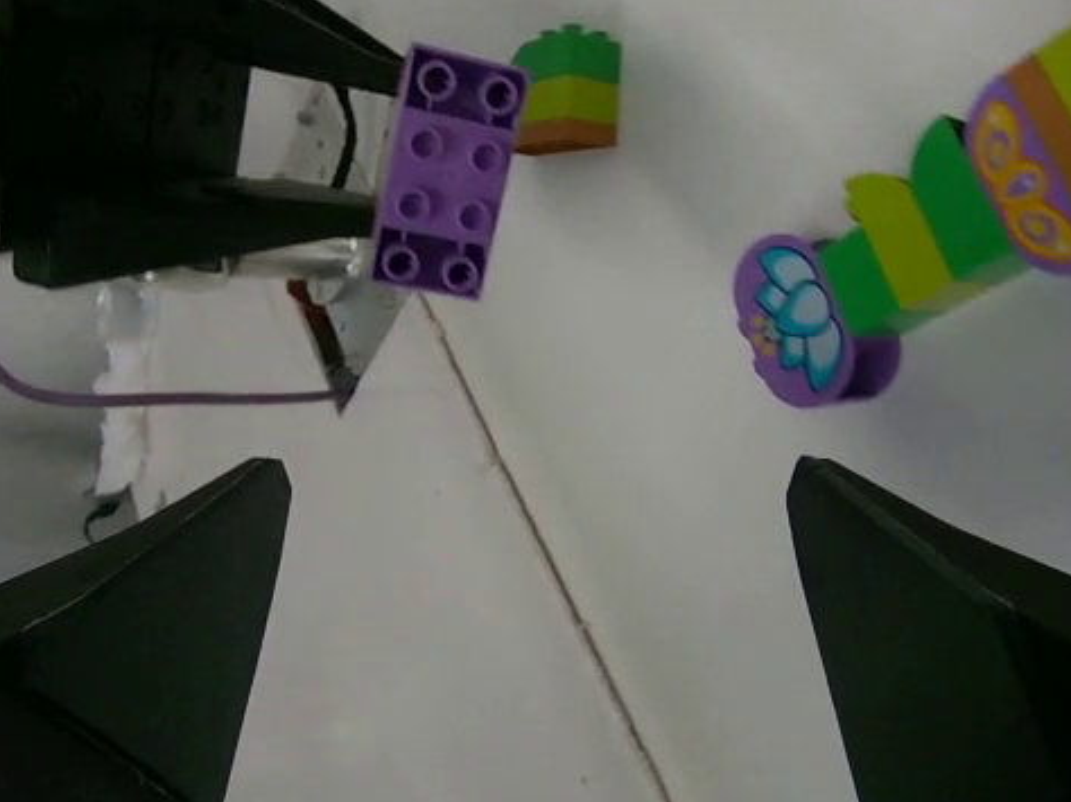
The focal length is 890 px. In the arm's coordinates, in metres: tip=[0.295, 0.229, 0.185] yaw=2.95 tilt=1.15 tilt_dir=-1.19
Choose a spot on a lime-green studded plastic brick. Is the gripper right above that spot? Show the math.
Lime-green studded plastic brick: at (570, 53)
Where the gripper would land: (1027, 424)
Offset right in the picture ≈ -0.178 m
Offset up in the picture ≈ 0.158 m
Picture right, in the arm's axes = (cos(yaw), sin(yaw)) = (cos(2.95), sin(2.95)) = (-0.982, 0.190)
Picture up, in the arm's axes = (-sin(yaw), cos(yaw)) = (-0.190, -0.982)
Move = offset right × picture right + offset up × picture up = -0.178 × (-0.982, 0.190) + 0.158 × (-0.190, -0.982) = (0.145, -0.189) m
Target = tip + move = (0.295, 0.229) + (0.145, -0.189) = (0.440, 0.040) m
Length of the move = √(0.145² + (-0.189)²) = 0.238 m
Lined up (within 0.02 m)? 0.238 ≥ 0.02, so no
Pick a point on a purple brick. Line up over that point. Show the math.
Purple brick: at (459, 105)
Where the gripper would land: (1027, 424)
Offset right in the picture ≈ -0.071 m
Offset up in the picture ≈ 0.085 m
Picture right, in the arm's axes = (cos(yaw), sin(yaw)) = (cos(2.95), sin(2.95)) = (-0.982, 0.190)
Picture up, in the arm's axes = (-sin(yaw), cos(yaw)) = (-0.190, -0.982)
Move = offset right × picture right + offset up × picture up = -0.071 × (-0.982, 0.190) + 0.085 × (-0.190, -0.982) = (0.054, -0.097) m
Target = tip + move = (0.295, 0.229) + (0.054, -0.097) = (0.349, 0.132) m
Length of the move = √(0.054² + (-0.097)²) = 0.111 m
Lined up before the move (within 0.02 m)? 0.111 ≥ 0.02, so no
